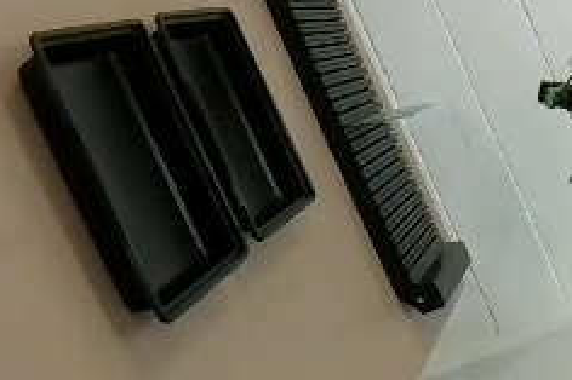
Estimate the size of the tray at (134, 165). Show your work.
True size ≈ 18.8 cm
Edge pixels: (73, 31), (195, 299)
Size in the image = sqrt((195 - 73)^2 + (299 - 31)^2) = 294 px
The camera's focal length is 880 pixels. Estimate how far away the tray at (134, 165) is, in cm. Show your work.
Depth = focal length * true size / size in the image = 880 * 18.8 / 294 = 56.3 cm
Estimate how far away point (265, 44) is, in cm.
87.1
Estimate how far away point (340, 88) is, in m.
0.979
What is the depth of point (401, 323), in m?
0.923
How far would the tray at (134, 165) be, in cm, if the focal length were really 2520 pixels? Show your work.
Depth = focal length * true size / size in the image = 2520 * 18.8 / 294 = 161.1 cm
